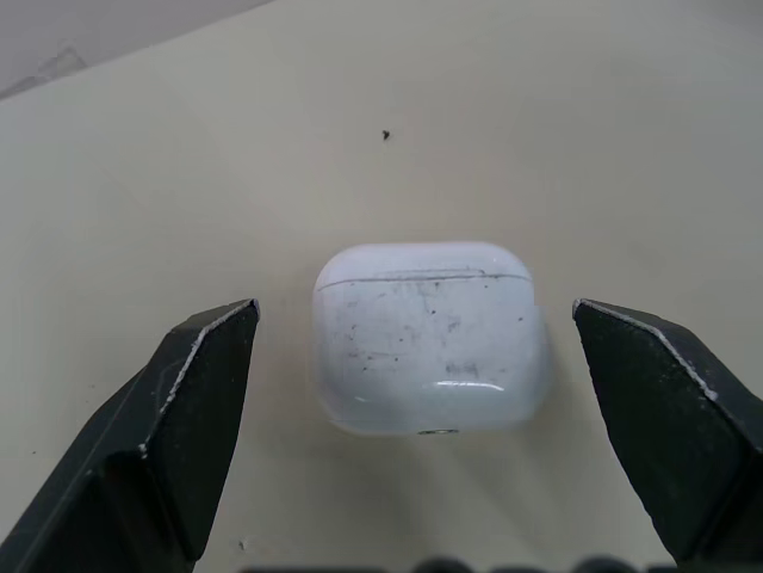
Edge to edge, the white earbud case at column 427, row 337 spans 0.049m.
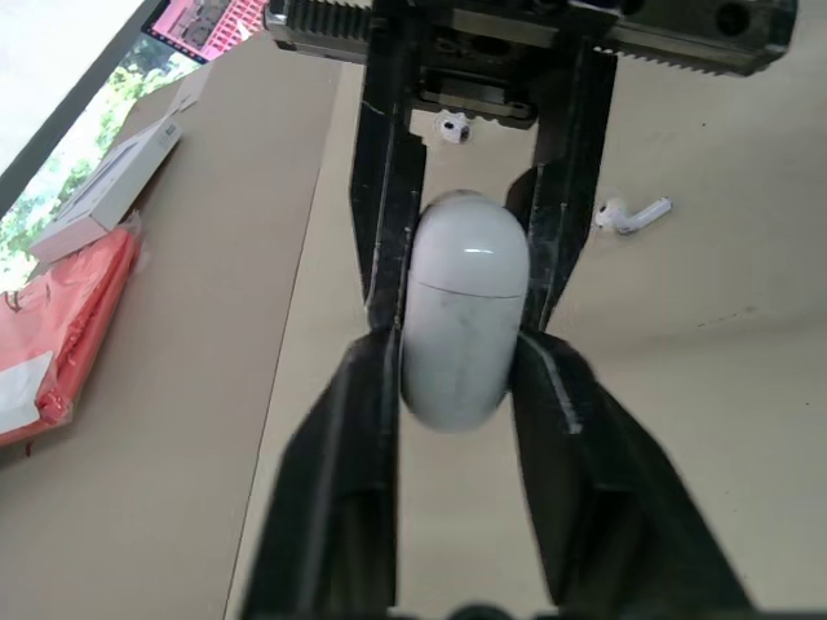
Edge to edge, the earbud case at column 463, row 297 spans 0.020m.
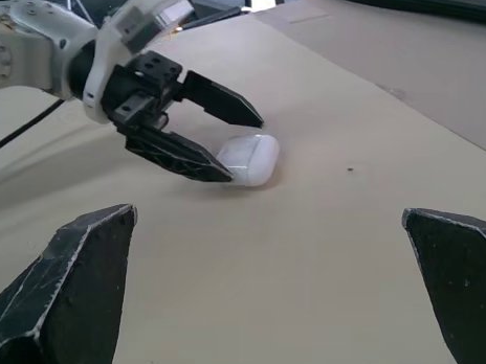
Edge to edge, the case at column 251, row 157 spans 0.040m.
